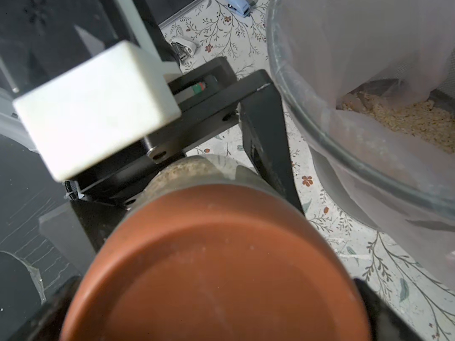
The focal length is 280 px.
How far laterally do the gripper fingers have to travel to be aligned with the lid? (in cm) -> Left: 0.1 cm.
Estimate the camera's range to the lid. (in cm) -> Roughly 6.5 cm.
